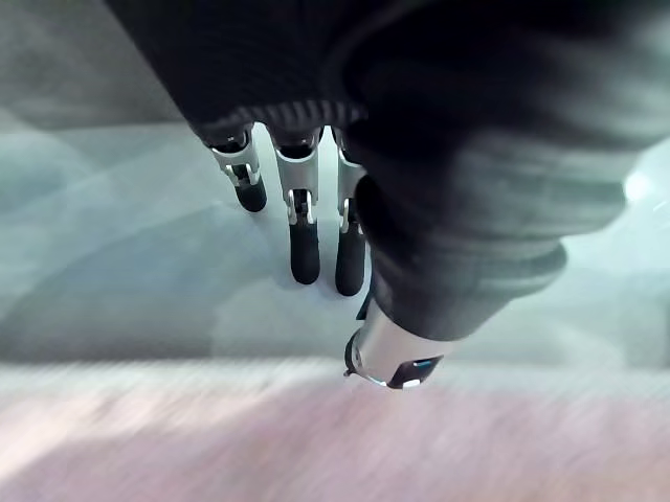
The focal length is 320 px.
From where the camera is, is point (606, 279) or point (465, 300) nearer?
point (465, 300)

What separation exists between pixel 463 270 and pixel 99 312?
5.95 inches

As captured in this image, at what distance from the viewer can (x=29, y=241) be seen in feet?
0.499

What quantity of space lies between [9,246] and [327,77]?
0.183 m

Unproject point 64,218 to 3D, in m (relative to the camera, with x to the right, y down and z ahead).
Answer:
(-0.135, -0.021, 0.152)

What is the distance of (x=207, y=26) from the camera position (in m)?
0.063

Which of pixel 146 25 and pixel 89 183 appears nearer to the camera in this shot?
pixel 146 25

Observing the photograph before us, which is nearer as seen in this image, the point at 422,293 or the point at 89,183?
the point at 422,293

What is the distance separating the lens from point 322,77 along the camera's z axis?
0.062 meters

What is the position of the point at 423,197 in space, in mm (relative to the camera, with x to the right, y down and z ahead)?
(16, -13, 61)

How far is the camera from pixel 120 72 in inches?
5.63

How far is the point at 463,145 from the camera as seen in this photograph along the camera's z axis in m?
0.052

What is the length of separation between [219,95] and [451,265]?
0.068 metres

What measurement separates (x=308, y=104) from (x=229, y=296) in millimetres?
99

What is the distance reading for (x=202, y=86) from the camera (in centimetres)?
7.6

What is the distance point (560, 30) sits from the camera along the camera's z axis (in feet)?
0.133

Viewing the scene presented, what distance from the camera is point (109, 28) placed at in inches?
4.81

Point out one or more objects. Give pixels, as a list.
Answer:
- towel (315, 440)
